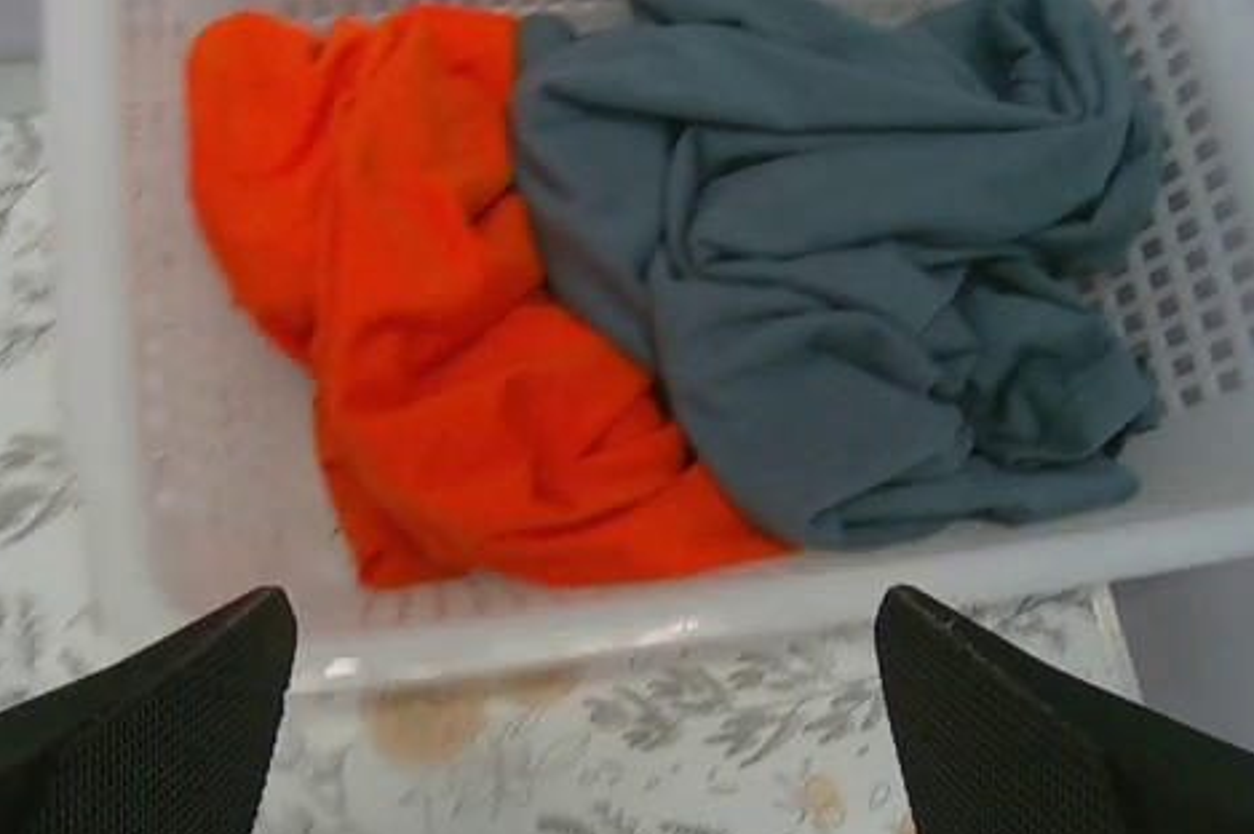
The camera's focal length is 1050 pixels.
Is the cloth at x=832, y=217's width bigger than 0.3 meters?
no
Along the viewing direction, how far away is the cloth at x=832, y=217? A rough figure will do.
0.31 meters
